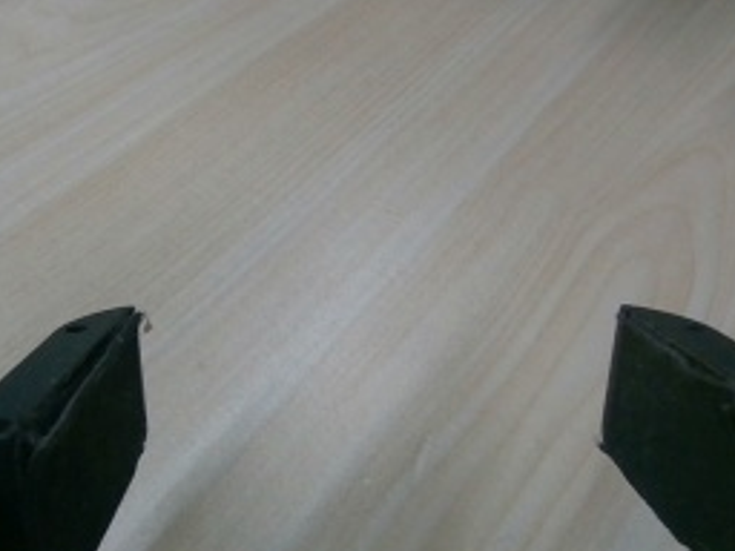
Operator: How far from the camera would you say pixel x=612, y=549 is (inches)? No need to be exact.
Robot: 5
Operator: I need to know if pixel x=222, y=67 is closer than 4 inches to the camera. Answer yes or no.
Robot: No.
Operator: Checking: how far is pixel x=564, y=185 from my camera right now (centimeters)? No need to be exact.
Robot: 18
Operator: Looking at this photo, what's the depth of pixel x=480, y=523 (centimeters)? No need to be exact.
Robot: 12
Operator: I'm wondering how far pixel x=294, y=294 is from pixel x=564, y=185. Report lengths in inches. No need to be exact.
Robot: 3
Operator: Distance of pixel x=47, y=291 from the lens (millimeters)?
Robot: 138
